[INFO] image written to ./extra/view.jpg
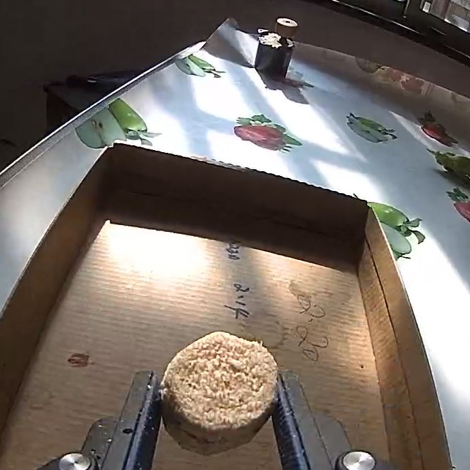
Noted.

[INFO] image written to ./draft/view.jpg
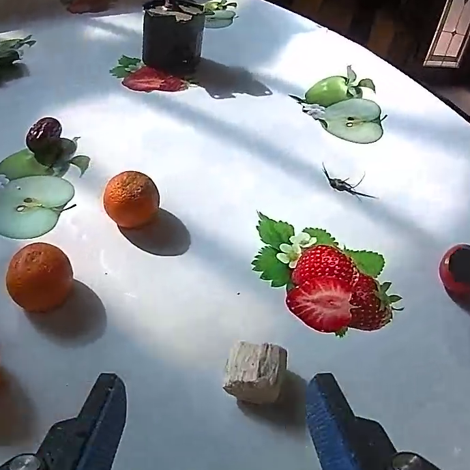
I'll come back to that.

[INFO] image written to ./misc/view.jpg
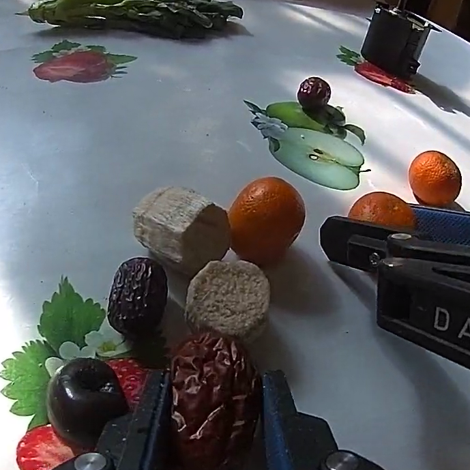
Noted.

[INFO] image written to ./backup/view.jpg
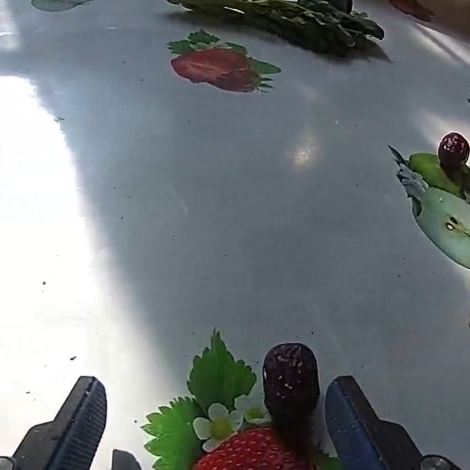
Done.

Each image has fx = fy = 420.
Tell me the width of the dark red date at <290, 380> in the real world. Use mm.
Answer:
The dark red date at <290, 380>: about 18 mm.
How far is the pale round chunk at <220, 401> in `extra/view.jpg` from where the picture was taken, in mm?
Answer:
Approximately 104 mm.
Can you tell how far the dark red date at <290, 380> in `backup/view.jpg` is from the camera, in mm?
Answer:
Looks like 132 mm.
